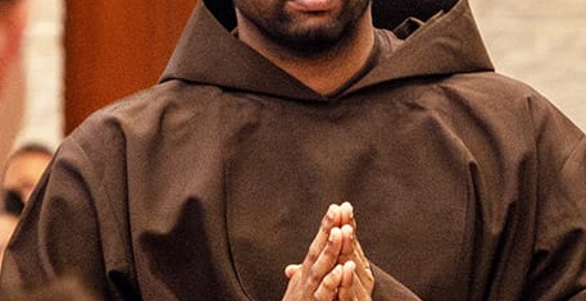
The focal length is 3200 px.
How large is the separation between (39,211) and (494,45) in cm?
497

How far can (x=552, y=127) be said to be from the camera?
17.2 feet

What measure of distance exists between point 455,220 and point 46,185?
2.13ft

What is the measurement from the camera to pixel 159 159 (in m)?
5.09

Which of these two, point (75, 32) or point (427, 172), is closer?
point (427, 172)

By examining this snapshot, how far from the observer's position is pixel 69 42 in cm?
996

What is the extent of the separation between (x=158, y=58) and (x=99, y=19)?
0.22 meters

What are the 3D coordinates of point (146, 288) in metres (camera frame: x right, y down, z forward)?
(-0.22, 0.21, 4.83)

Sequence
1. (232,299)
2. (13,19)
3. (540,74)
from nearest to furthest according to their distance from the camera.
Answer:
1. (13,19)
2. (232,299)
3. (540,74)

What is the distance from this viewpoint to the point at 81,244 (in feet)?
16.2

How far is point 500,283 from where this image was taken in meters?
5.03

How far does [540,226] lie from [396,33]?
0.71 m

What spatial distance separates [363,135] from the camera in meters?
5.16

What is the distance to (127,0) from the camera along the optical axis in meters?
9.96

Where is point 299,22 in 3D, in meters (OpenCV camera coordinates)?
(0.01, -0.20, 5.09)

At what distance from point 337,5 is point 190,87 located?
13.9 inches

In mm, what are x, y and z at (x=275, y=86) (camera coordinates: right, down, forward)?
(-29, -104, 5202)

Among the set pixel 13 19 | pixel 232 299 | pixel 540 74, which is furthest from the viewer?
pixel 540 74

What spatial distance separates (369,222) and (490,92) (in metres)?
0.39

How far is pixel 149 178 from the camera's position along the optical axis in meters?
5.03

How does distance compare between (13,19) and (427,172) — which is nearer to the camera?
(13,19)

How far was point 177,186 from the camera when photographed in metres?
5.01

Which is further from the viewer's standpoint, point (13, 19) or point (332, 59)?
point (332, 59)
